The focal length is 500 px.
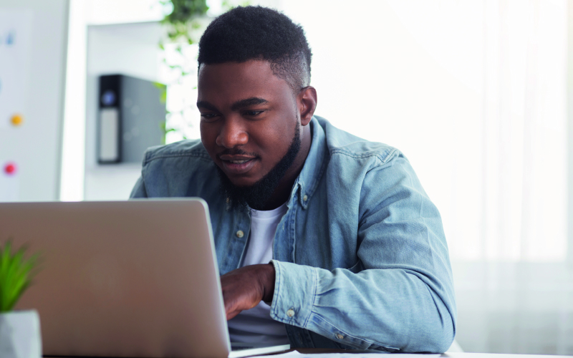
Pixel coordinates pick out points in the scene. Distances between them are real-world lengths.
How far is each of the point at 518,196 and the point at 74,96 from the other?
203 cm

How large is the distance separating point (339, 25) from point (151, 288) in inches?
71.7

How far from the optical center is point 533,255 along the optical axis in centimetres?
201

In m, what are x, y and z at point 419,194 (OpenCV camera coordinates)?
(0.27, 0.03, 1.04)

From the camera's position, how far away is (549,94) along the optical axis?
6.59ft

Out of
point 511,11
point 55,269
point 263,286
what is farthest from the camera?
point 511,11

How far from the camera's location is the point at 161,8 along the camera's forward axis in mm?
2297

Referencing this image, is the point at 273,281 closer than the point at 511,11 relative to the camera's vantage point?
Yes

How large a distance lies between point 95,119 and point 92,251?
6.09 feet

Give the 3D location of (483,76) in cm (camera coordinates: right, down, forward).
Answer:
(80, -41, 204)

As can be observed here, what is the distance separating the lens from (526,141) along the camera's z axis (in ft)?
6.59

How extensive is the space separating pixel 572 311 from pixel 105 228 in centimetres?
198

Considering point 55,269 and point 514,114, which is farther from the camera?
point 514,114

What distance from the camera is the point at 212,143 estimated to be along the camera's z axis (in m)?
1.13

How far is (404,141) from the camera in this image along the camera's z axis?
6.92ft

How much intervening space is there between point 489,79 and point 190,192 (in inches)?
54.2

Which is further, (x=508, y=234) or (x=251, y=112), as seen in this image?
(x=508, y=234)

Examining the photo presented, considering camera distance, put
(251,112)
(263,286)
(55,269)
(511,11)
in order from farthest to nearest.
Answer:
(511,11)
(251,112)
(263,286)
(55,269)

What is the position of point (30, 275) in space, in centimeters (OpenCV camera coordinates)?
(-23, 9, 45)

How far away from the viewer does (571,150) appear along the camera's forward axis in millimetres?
1990

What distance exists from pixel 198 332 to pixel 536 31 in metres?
1.94

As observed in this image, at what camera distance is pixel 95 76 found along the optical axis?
2.30m

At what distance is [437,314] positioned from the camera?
84cm
